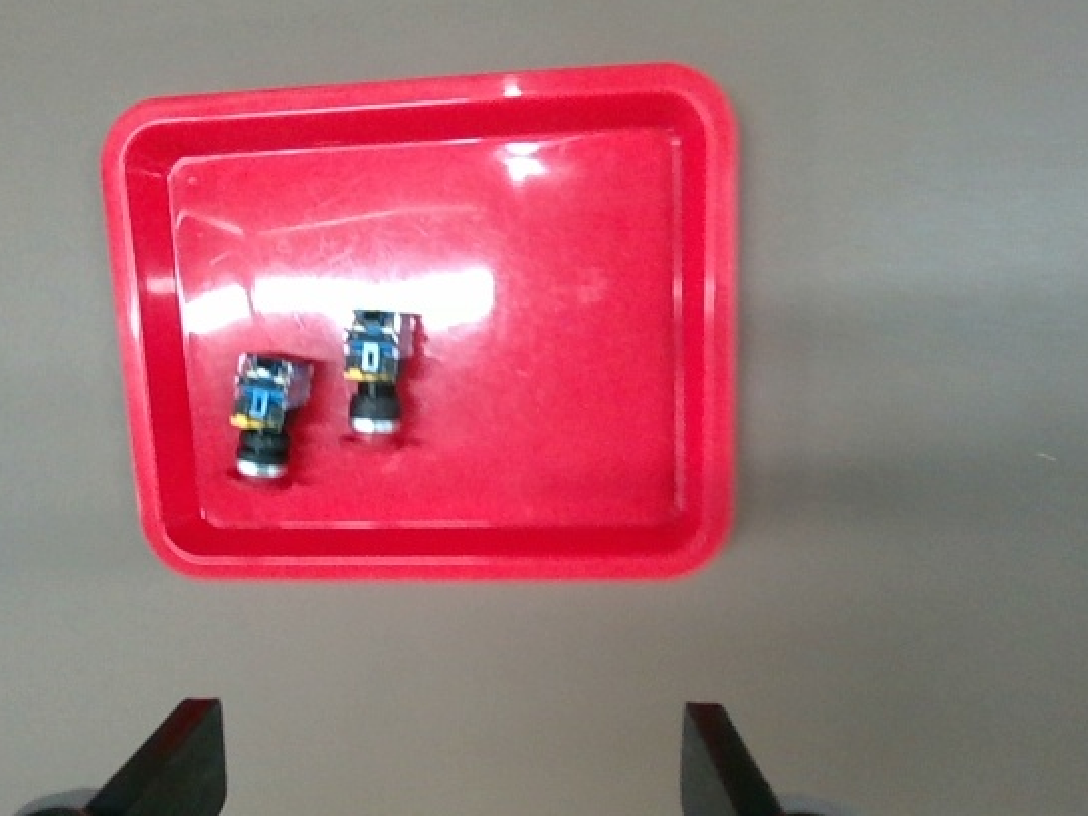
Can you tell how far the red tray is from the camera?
Its depth is about 16.7 inches.
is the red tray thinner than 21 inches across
yes
